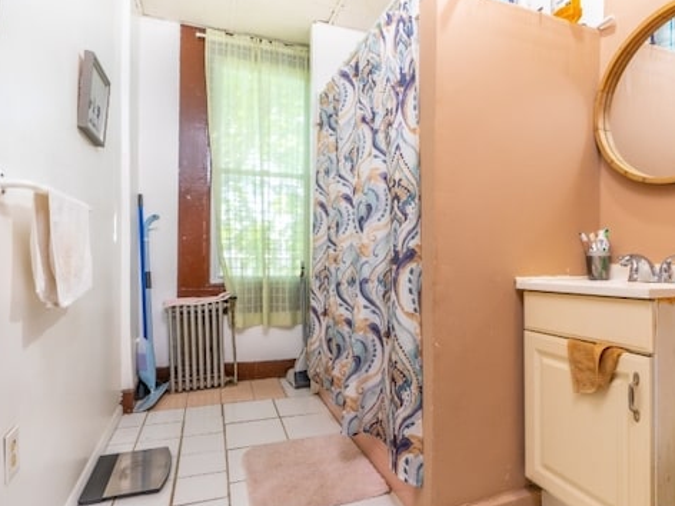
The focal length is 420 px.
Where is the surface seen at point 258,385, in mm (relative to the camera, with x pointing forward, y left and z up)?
(3054, 548, -937)

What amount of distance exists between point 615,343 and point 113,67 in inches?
107

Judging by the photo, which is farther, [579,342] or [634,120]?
[634,120]

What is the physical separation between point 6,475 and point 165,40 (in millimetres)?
2839

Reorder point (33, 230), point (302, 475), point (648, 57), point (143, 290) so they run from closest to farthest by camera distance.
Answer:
point (33, 230) < point (648, 57) < point (302, 475) < point (143, 290)

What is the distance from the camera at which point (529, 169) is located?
4.83 feet

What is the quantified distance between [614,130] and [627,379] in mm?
963

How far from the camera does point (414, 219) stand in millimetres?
1440

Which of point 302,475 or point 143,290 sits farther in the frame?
point 143,290

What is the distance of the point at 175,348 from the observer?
9.60 ft

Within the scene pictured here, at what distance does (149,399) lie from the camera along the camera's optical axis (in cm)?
268

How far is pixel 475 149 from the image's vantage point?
139 cm

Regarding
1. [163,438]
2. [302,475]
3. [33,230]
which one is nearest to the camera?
[33,230]

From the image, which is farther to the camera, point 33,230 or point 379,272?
point 379,272

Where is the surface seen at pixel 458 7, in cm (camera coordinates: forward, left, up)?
(136, -40, 81)

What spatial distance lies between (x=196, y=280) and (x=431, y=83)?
2280 millimetres

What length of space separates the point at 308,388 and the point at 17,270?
80.9 inches

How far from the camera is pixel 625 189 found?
4.88 ft

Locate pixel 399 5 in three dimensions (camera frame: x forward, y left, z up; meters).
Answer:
(1.59, -0.24, 0.94)

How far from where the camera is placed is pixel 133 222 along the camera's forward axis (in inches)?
110

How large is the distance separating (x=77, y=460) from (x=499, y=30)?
220 cm

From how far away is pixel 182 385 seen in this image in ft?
9.65

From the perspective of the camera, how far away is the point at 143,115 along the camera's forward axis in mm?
3018
